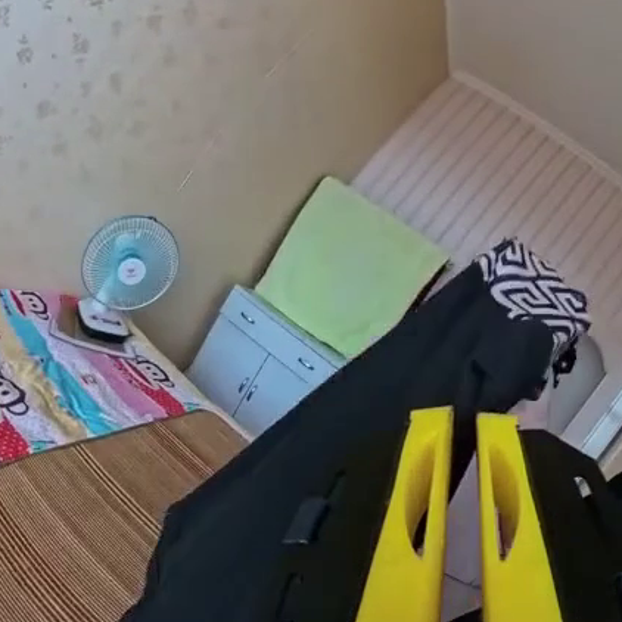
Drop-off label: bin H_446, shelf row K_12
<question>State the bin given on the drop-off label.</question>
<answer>Bin H_446</answer>
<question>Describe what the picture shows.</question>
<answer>A gripper with yellow fingers is in a bedroom with a bed, a small fan, a white cabinet beside something covered in light green cloth, and a large piece of black fabric in front.</answer>
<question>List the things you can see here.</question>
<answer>A desk fan, a bed with a striped brown cover and a colorful patterned cloth, a white cabinet, a light green cloth, black fabric, a black-and-white patterned item and yellow gripper fingers.</answer>
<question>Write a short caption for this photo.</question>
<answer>A tilted view of a bedroom with a small fan on the bed and dark clothing near a yellow gripper.</answer>
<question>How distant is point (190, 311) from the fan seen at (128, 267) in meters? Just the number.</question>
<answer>0.92</answer>
